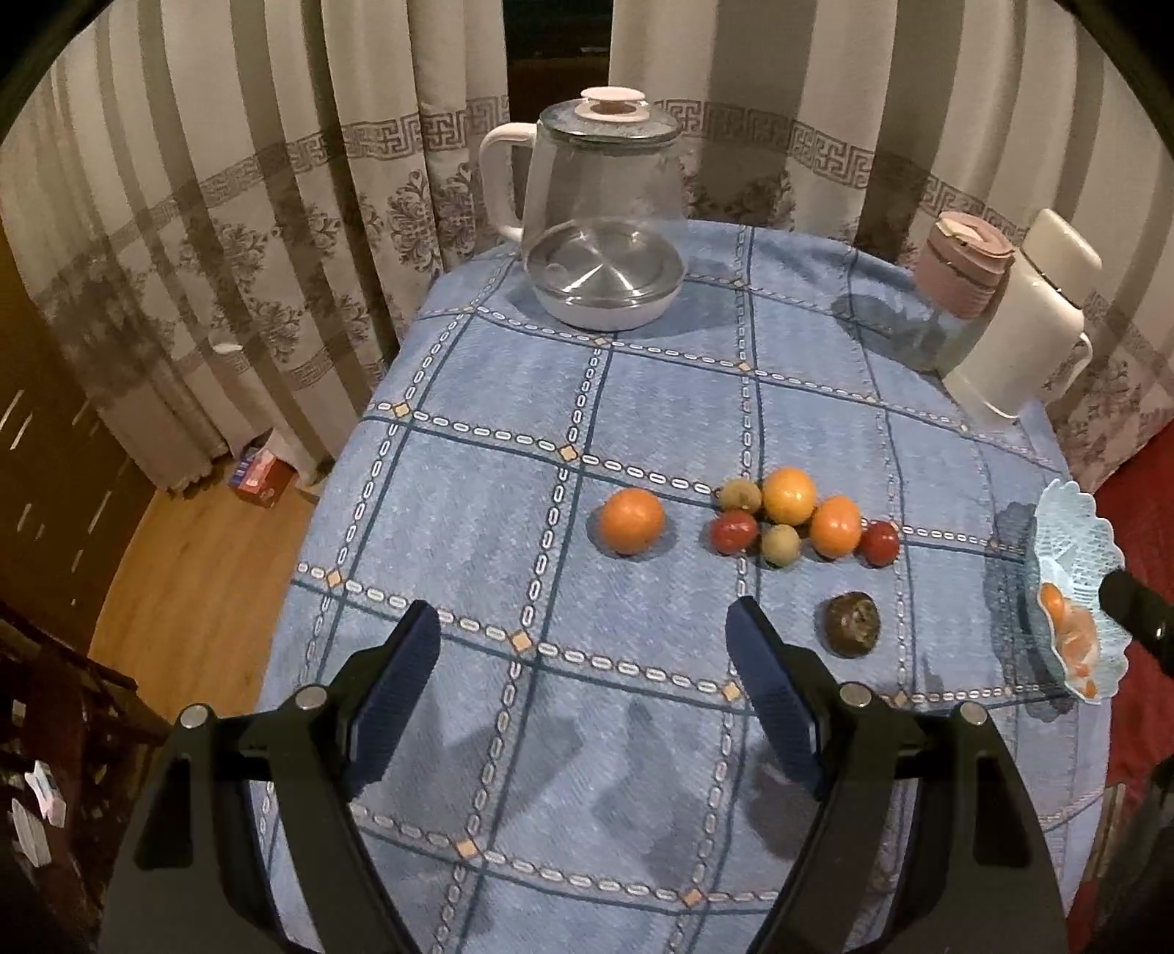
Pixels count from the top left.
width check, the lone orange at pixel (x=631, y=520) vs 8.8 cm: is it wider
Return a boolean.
False
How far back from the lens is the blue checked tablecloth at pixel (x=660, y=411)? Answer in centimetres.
33.3 cm.
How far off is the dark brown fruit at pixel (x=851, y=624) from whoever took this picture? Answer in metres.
0.231 m.
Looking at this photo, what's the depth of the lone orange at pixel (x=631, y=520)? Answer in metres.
0.258 m.
